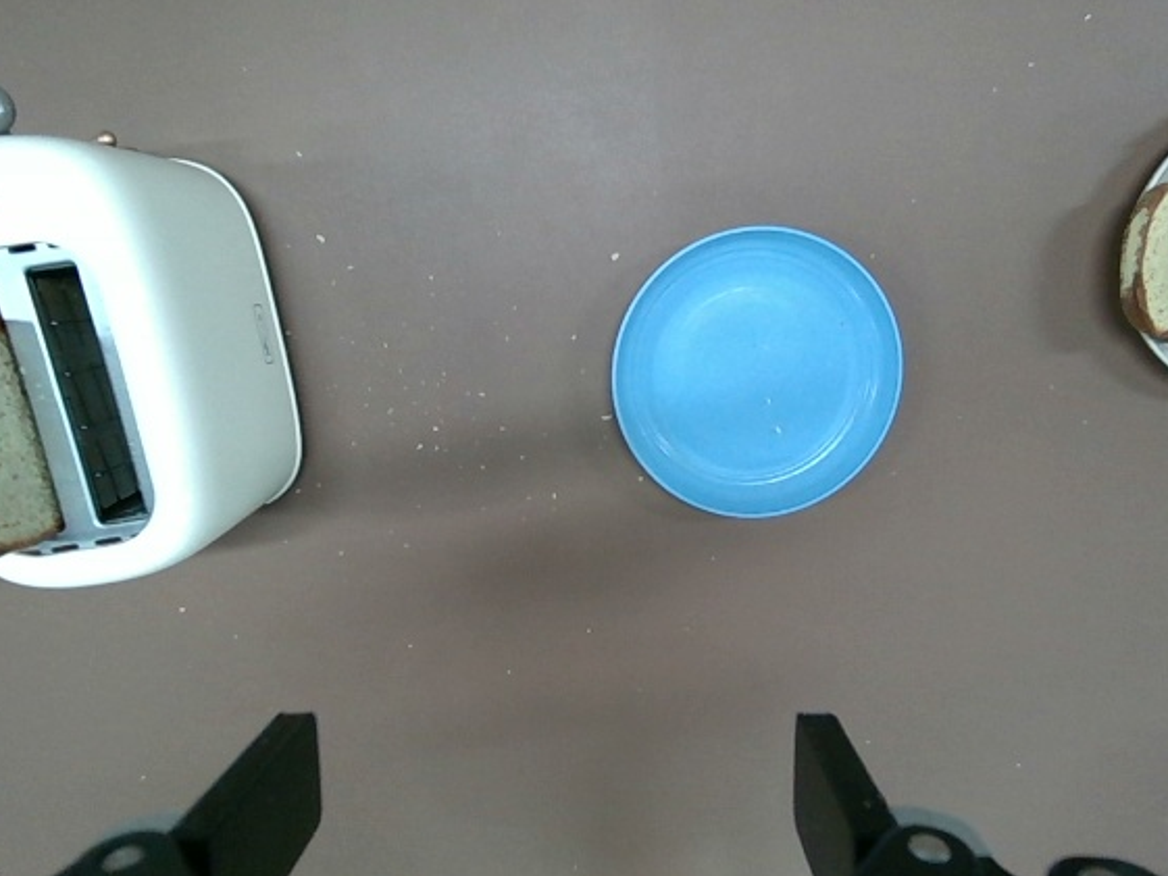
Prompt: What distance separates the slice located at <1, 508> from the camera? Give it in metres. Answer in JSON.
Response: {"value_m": 0.366}

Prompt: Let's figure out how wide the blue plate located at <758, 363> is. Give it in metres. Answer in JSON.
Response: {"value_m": 0.197}

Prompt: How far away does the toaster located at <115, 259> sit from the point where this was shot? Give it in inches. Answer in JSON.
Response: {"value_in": 14.9}

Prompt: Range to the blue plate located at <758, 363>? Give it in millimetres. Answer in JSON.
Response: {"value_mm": 561}

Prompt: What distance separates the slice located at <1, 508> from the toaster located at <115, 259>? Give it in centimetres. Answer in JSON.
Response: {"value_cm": 12.6}

